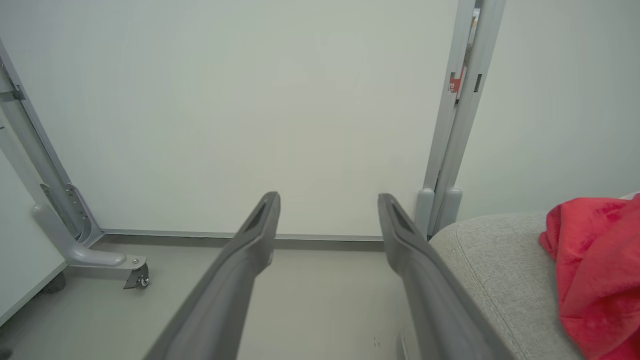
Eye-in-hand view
- Depth of the spot at x=47, y=276 from the viewer?
A. 33.0 cm
B. 19.0 cm
C. 99.1 cm
D. 57.1 cm
- D.
- So which is further, the pale wall panel located at x=250, y=100 or the seat located at x=490, y=270?
A. the seat
B. the pale wall panel
- B.
- please estimate depth for the spot at x=342, y=326
A. 34.5 cm
B. 21.9 cm
C. 54.4 cm
- C.
- What distance separates the pale wall panel located at x=250, y=100 from the seat located at x=490, y=270?
A. 29.1 cm
B. 9.4 cm
C. 16.6 cm
D. 51.0 cm
- D.
- Please tell me whether the spot at x=279, y=177 or the spot at x=97, y=222 is farther from the camera.
A. the spot at x=97, y=222
B. the spot at x=279, y=177
- A.
- I want to know how far the spot at x=512, y=206 is from the camera.
A. 28.3 cm
B. 13.0 cm
C. 61.8 cm
- C.
- What is the direct line distance between the spot at x=512, y=206 and the spot at x=479, y=134?
A. 73.2 cm
B. 23.1 cm
C. 49.8 cm
D. 33.9 cm
- B.
- Can you tell how far the spot at x=49, y=44 is from the camera?
A. 49.0 cm
B. 107.1 cm
- A.
